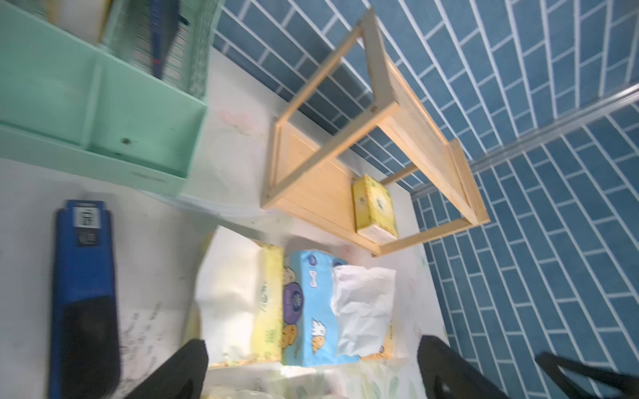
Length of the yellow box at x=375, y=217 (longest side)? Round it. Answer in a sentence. Based on the photo, the length of the yellow box at x=375, y=217 is estimated at 0.14 m.
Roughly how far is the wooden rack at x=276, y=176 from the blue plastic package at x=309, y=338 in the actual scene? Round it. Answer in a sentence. From the wooden rack at x=276, y=176 to the blue plastic package at x=309, y=338 it is 0.23 m.
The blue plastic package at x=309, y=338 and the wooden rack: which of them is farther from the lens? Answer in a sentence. Of the blue plastic package at x=309, y=338 and the wooden rack, the one farther from the camera is the wooden rack.
